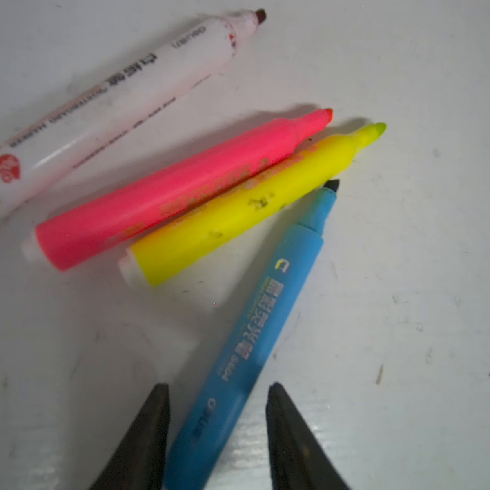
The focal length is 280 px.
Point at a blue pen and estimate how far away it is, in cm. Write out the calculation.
Position in the image: (212, 419)
Endpoints: (236, 326), (273, 345)
Size in the image = sqrt((273 - 236)**2 + (345 - 326)**2) = 42 px
Physical size ~ 1.5 cm
Distance from the camera = focal length * physical size / size in the image = 280 * 1.5 / 42 = 10.0 cm
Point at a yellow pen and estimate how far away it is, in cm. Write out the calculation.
Position in the image: (190, 237)
Endpoints: (243, 182), (264, 218)
Size in the image = sqrt((264 - 243)**2 + (218 - 182)**2) = 42 px
Physical size ~ 1.4 cm
Distance from the camera = focal length * physical size / size in the image = 280 * 1.4 / 42 = 9.3 cm
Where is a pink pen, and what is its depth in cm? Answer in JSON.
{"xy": [65, 240], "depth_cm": 8.1}
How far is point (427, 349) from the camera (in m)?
0.127
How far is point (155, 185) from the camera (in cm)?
9.0
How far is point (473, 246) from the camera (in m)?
0.139
